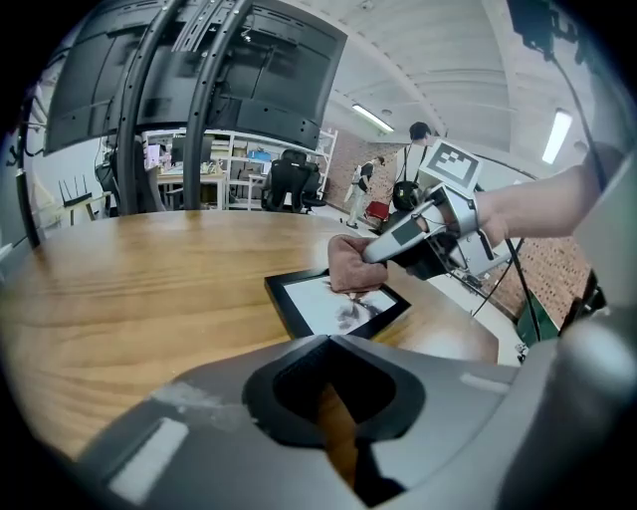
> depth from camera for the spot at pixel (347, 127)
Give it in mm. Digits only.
3200
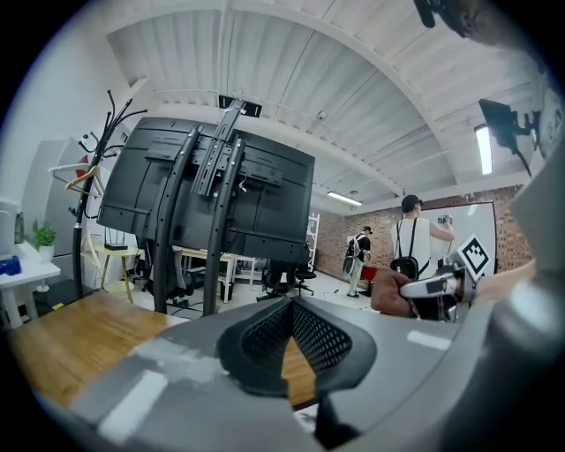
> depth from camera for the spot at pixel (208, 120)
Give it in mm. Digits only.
1610
